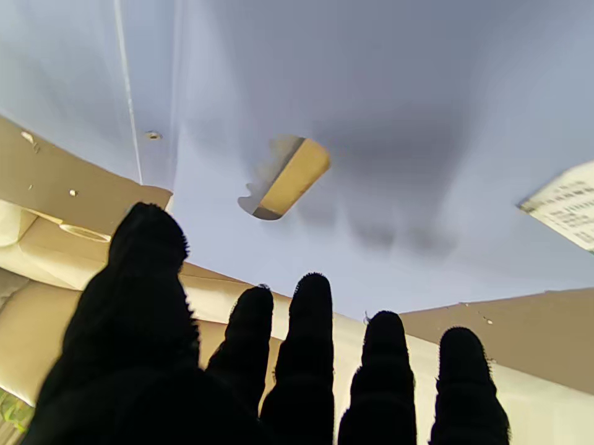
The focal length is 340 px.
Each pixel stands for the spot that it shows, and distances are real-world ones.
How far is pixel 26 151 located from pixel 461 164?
19.28 inches

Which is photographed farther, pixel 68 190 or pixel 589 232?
pixel 68 190

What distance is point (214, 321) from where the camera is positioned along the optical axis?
0.60 m

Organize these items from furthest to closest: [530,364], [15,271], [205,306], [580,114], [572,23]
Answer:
[15,271]
[205,306]
[530,364]
[580,114]
[572,23]

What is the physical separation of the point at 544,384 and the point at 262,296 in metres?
0.46

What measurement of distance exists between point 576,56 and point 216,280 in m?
0.60

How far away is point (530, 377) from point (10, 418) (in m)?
0.83

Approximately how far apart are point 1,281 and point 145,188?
0.66 meters

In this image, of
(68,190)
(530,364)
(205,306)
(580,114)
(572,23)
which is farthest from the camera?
(205,306)

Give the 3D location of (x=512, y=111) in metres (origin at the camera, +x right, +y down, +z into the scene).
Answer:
(0.087, -0.044, 0.135)

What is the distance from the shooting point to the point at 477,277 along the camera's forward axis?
0.26 metres

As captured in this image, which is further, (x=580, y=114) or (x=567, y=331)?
(x=567, y=331)

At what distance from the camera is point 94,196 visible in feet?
1.54

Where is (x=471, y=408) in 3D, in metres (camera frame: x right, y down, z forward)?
(0.057, 0.060, 0.107)

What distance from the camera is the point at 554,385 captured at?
41.4 centimetres

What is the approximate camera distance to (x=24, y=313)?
0.71m

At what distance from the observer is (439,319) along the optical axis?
0.37 metres

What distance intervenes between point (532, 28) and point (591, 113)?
0.142 ft

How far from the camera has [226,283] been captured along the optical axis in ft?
2.05

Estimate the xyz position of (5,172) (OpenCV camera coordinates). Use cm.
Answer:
(-47.3, -8.1, 55.0)

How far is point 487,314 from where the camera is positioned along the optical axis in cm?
31.6

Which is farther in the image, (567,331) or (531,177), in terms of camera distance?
(567,331)

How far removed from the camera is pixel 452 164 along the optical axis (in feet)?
0.56
